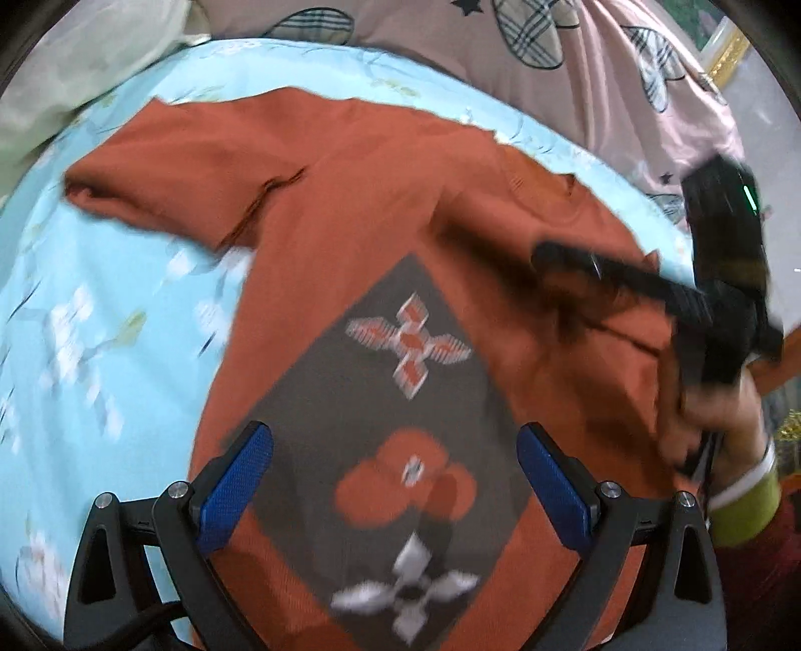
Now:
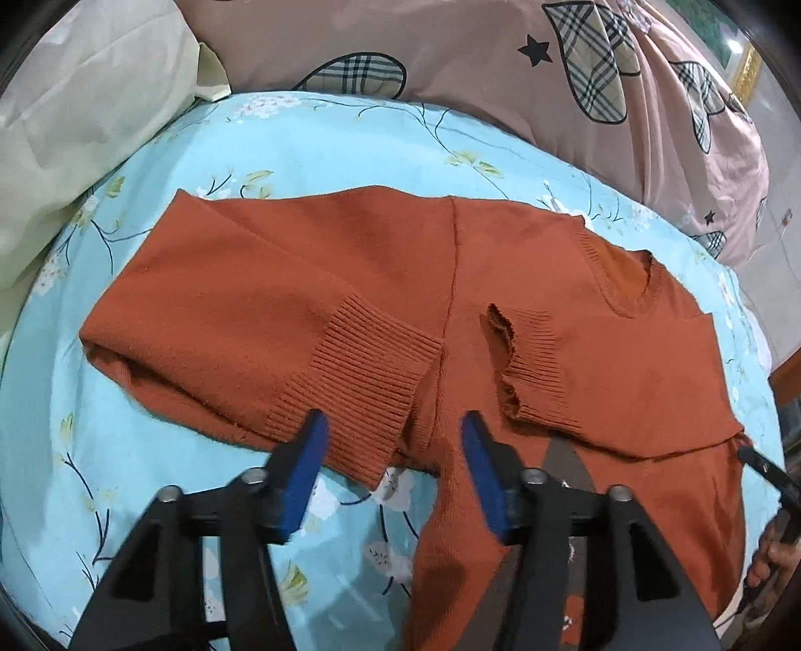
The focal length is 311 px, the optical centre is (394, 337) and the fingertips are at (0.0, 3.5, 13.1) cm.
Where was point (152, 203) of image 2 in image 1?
[133, 108]
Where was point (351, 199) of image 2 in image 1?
[269, 97]
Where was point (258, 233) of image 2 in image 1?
[201, 118]
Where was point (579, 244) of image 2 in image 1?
[487, 148]
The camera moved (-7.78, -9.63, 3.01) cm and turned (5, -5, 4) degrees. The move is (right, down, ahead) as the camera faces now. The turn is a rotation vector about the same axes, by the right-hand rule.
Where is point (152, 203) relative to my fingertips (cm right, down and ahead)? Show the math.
In image 1: (133, 108)
Lens distortion: too large to triangulate
Estimated depth ~ 18.4 cm
Right of the camera ~ -20.4 cm
Down from the camera ~ -11.3 cm
From the fingertips = (right, down, depth) - fingertips = (-20.4, -11.3, 18.4) - (0.0, 3.5, 13.1) = (-20.4, -14.8, 5.3) cm
If I closed now, would that point be between the fingertips? no
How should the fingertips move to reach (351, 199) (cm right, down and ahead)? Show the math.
In image 1: (269, 97)
Lens distortion: too large to triangulate
Estimated depth ~ 20.5 cm
Right of the camera ~ -3.1 cm
Down from the camera ~ -9.9 cm
From the fingertips = (right, down, depth) - fingertips = (-3.1, -9.9, 20.5) - (0.0, 3.5, 13.1) = (-3.1, -13.4, 7.4) cm
If I closed now, would that point be between the fingertips? no
